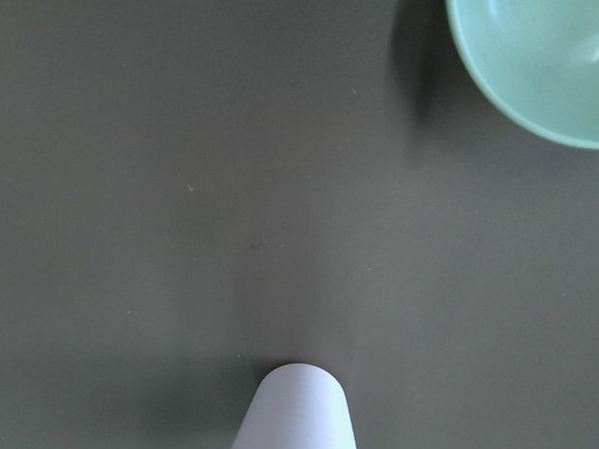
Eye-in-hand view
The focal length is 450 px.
From the lens, point column 323, row 341 is about 0.284 m away.
Between point column 121, row 84 and point column 58, row 281, the object deeper in the scene is point column 58, row 281.
From the look of it, point column 27, row 336 is 0.300 m from the camera.
